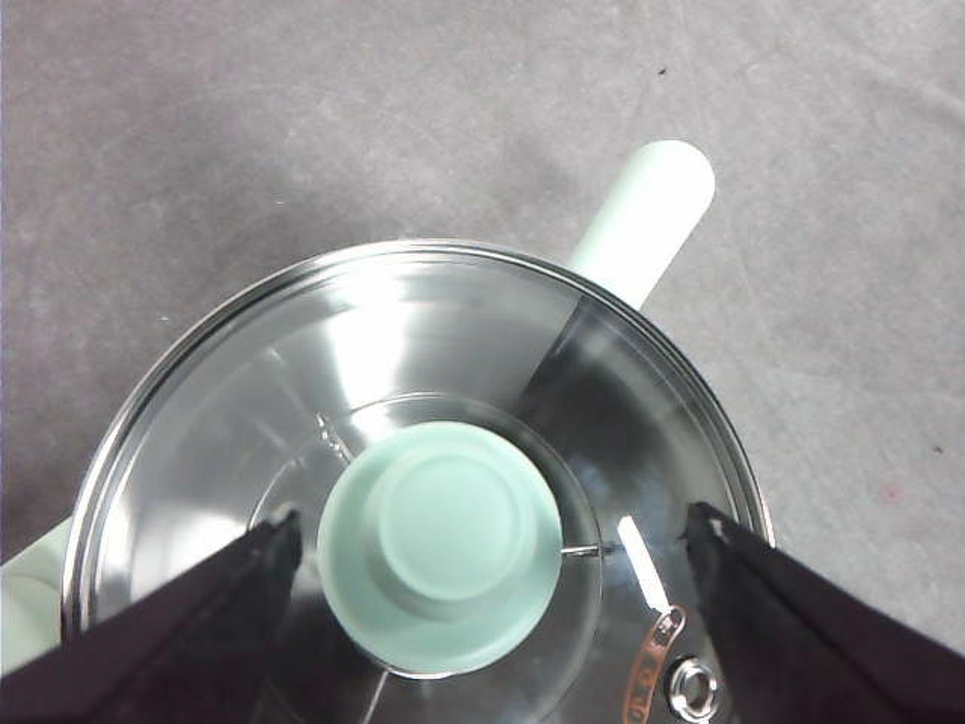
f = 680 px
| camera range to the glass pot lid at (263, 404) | 0.171 m |
